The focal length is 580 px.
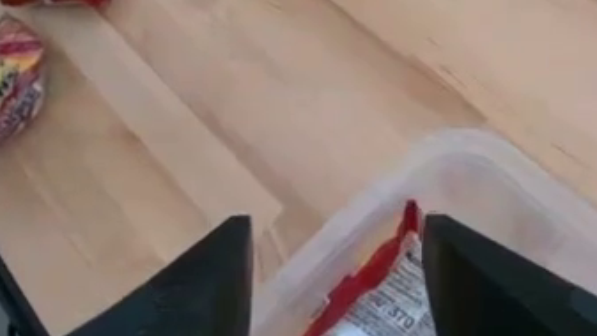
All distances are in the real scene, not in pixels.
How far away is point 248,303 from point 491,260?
4.1 cm

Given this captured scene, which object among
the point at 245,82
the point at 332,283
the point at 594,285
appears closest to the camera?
the point at 332,283

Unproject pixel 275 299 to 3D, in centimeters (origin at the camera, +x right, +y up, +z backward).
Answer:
(-1.0, -5.5, -24.5)

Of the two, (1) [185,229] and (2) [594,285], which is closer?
(2) [594,285]

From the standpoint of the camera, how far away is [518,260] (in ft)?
0.286

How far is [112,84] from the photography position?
0.486m

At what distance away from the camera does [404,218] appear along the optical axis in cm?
25.1

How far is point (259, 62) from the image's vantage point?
450mm

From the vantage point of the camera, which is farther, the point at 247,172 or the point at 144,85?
the point at 144,85

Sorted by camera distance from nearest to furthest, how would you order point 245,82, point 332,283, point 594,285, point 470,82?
point 332,283 < point 594,285 < point 470,82 < point 245,82

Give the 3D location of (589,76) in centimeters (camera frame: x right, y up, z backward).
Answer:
(19.1, 6.0, -37.6)

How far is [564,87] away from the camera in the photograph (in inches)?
14.89

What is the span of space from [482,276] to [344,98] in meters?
0.346

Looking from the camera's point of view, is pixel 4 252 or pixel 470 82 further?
pixel 4 252

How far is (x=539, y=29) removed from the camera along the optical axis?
39.3 cm

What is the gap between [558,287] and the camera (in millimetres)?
77

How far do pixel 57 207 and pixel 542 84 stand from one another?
380 mm

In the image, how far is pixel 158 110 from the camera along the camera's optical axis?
0.465 metres

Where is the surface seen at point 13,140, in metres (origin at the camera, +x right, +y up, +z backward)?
(-0.251, 0.024, -0.501)

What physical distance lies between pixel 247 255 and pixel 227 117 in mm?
357

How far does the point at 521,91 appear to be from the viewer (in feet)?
1.264

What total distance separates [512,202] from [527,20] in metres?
0.131

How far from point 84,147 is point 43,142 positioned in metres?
0.044
